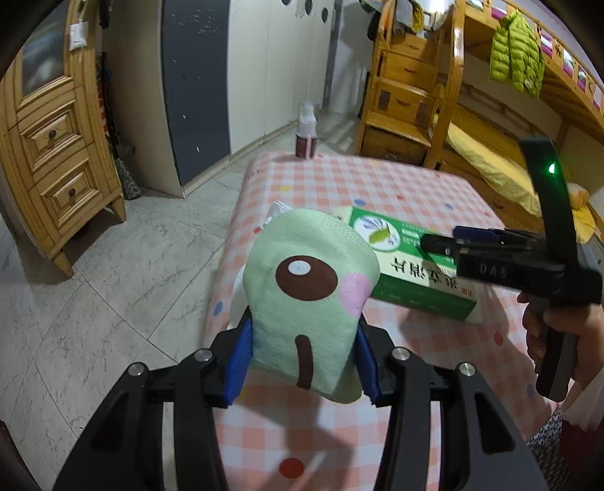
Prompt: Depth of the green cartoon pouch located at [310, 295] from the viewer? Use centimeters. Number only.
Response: 10.0

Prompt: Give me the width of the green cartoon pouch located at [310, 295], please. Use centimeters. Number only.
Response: 5.5

